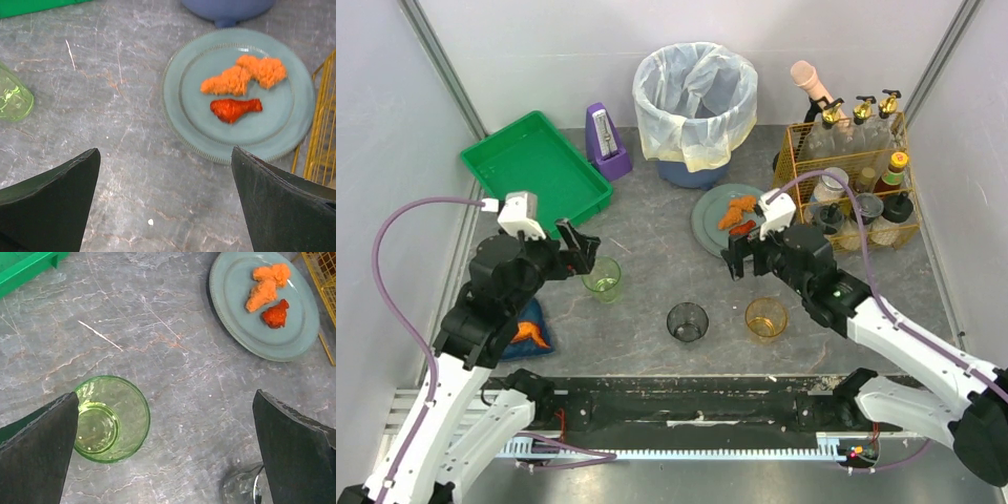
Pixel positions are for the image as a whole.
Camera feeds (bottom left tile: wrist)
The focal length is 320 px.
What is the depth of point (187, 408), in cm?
43.6
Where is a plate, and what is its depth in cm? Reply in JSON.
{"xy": [232, 291], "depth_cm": 52.4}
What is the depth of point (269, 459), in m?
0.125
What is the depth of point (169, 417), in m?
0.422
